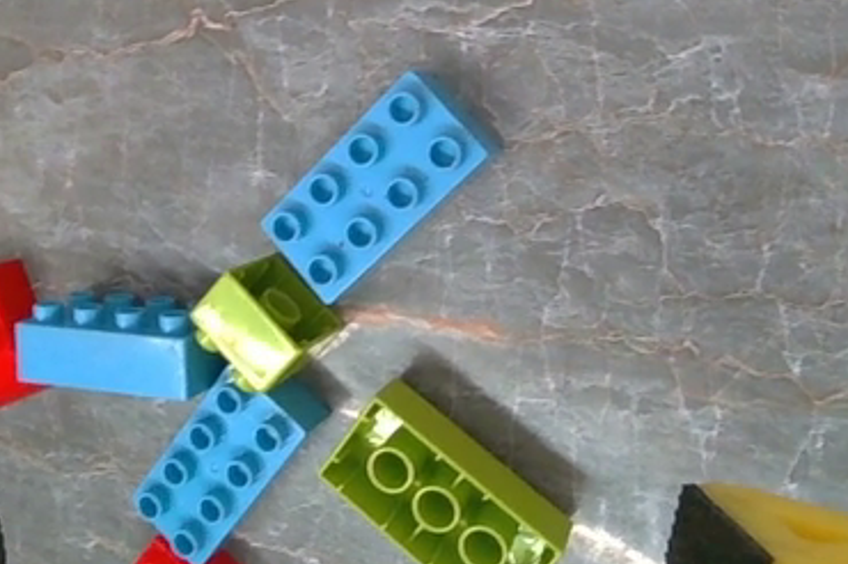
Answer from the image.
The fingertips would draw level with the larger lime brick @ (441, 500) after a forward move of 0.120 m.
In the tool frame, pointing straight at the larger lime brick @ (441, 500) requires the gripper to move down.
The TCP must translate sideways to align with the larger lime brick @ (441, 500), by 0.031 m right.
